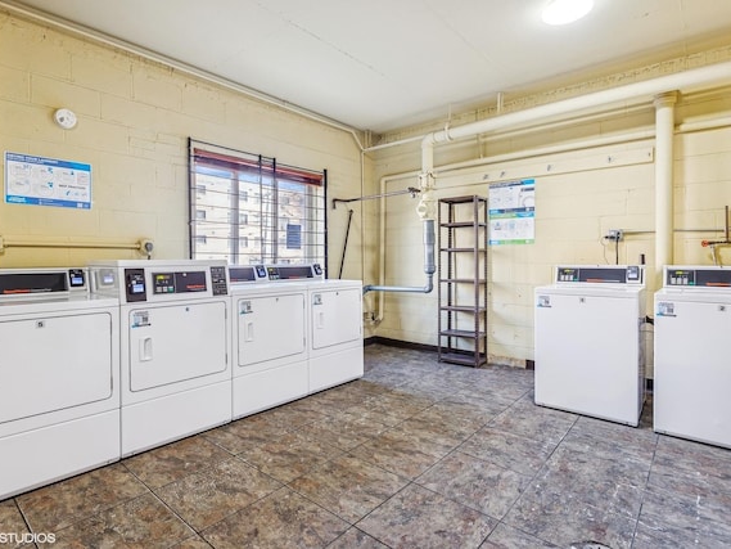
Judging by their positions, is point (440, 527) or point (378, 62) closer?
point (440, 527)

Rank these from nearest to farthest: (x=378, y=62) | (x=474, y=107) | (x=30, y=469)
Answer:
(x=30, y=469), (x=378, y=62), (x=474, y=107)

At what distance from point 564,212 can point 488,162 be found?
97 centimetres

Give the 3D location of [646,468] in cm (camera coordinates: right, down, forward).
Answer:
(158, 109, 233)

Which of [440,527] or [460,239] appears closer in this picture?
[440,527]

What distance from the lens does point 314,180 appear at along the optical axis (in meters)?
4.84

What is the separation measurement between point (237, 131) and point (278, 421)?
2741mm

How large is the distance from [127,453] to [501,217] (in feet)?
12.9

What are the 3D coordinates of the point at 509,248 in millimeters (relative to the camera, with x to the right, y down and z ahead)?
(1553, -278, 4459)

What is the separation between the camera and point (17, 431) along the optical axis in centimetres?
206

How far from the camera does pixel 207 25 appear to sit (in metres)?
2.95

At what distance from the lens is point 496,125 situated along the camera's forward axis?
408cm

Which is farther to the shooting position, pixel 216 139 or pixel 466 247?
pixel 466 247

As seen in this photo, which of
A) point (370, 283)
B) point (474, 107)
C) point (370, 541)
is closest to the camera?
point (370, 541)

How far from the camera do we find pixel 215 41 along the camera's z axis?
317 cm

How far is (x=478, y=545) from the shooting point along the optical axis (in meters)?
1.71

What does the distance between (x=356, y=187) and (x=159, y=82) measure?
2.57 m

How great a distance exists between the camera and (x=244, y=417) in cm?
308

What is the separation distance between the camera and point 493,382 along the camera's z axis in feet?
12.9

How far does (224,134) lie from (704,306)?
403cm

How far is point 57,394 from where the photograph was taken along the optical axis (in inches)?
86.3

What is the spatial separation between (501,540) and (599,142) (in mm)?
3544

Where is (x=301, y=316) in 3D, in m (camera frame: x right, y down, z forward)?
(-0.55, 0.36, 3.52)
